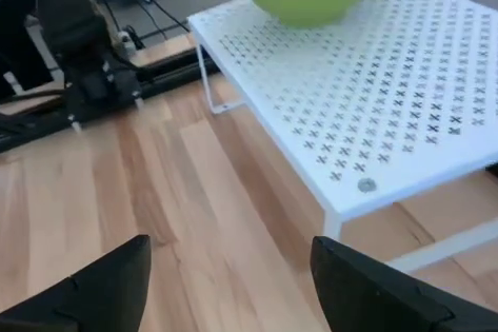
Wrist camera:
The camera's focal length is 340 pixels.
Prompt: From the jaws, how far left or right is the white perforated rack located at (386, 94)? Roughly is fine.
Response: right by 5in

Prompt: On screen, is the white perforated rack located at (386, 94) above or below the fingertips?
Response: above

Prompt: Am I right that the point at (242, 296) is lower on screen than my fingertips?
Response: yes

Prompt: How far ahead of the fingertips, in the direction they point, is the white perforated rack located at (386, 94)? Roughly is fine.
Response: approx. 6in

